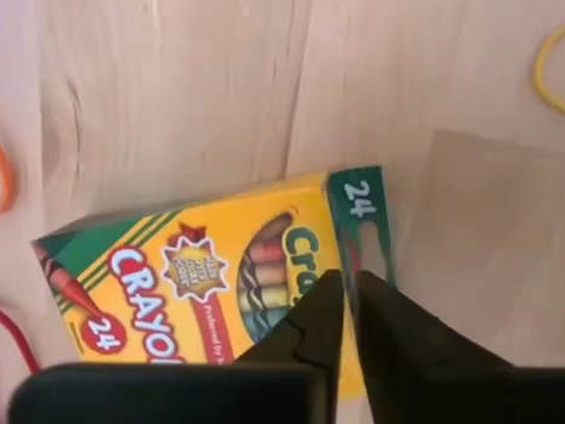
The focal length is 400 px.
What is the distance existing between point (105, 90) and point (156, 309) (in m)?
0.079

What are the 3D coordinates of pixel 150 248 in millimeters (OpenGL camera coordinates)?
(-39, -11, -120)

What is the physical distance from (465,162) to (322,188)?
0.168 feet

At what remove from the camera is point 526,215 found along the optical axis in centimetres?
12.4

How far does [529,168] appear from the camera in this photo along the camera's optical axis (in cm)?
12.0

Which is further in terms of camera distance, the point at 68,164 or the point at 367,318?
the point at 68,164

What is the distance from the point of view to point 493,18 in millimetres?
112

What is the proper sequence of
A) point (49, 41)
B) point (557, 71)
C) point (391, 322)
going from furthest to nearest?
point (49, 41) → point (557, 71) → point (391, 322)

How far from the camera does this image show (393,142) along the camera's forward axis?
12.7cm

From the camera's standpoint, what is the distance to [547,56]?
11.1 centimetres

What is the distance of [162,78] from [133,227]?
53 mm

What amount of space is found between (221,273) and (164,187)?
48 mm

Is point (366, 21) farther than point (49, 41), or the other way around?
point (49, 41)

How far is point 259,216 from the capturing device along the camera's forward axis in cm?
11.3

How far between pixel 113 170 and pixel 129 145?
1.2 centimetres

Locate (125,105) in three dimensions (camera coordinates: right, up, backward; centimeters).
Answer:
(-5.5, 3.8, -14.3)

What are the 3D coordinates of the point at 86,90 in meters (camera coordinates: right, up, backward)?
(-0.069, 0.043, -0.145)

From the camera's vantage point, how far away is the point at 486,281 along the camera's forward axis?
0.132 metres

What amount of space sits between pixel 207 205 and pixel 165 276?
0.084 ft

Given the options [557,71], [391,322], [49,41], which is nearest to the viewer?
[391,322]

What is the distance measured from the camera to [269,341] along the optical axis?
0.065 m

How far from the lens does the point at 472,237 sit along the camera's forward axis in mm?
129

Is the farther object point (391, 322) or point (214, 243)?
point (214, 243)
